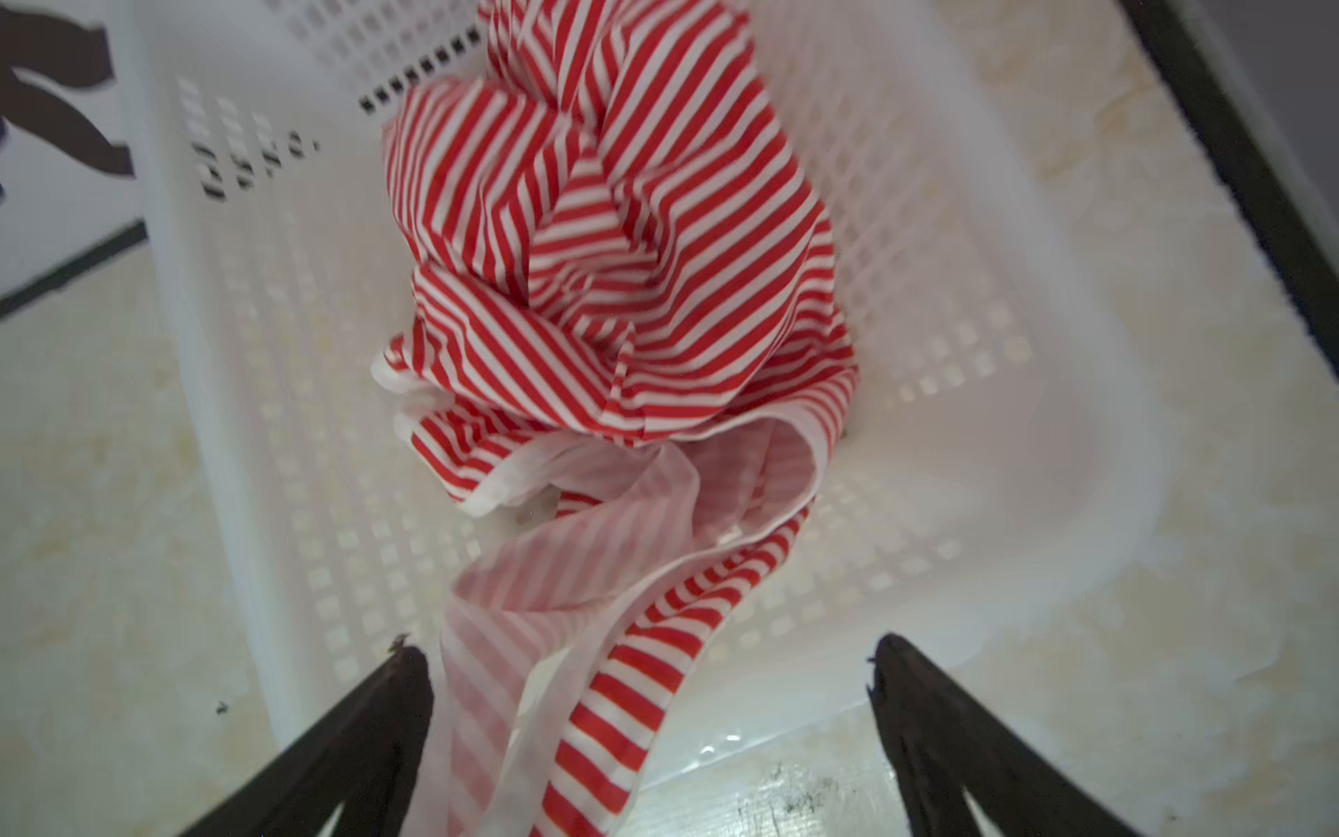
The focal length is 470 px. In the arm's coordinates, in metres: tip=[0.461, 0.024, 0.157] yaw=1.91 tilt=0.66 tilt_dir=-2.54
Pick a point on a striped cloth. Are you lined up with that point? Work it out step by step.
Striped cloth: at (625, 344)
Going straight down, the gripper lands at: (687, 619)
Error right in the image ≈ -0.030 m
Error up in the image ≈ 0.090 m
Image right, in the arm's axes = (cos(yaw), sin(yaw)) = (cos(1.91), sin(1.91)) = (-0.333, 0.943)
Image up, in the arm's axes = (-sin(yaw), cos(yaw)) = (-0.943, -0.333)
Move = error right * image right + error up * image up = -0.030 * (-0.333, 0.943) + 0.090 * (-0.943, -0.333) = (-0.075, -0.058) m
New position = tip + move = (0.461, 0.024) + (-0.075, -0.058) = (0.386, -0.034) m
Length of the move = sqrt((-0.075)^2 + (-0.058)^2) = 0.095 m
Lined up (within 0.02 m)? 0.095 >= 0.02, so no
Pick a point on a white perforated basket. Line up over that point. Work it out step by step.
White perforated basket: at (992, 495)
Going straight down, the gripper lands at: (687, 619)
Error right in the image ≈ 0.090 m
Error up in the image ≈ 0.034 m
Image right, in the arm's axes = (cos(yaw), sin(yaw)) = (cos(1.91), sin(1.91)) = (-0.333, 0.943)
Image up, in the arm's axes = (-sin(yaw), cos(yaw)) = (-0.943, -0.333)
Move = error right * image right + error up * image up = 0.090 * (-0.333, 0.943) + 0.034 * (-0.943, -0.333) = (-0.062, 0.074) m
New position = tip + move = (0.461, 0.024) + (-0.062, 0.074) = (0.399, 0.098) m
Length of the move = sqrt((-0.062)^2 + 0.074^2) = 0.097 m
Lined up before moving (within 0.02 m)? 0.097 >= 0.02, so no
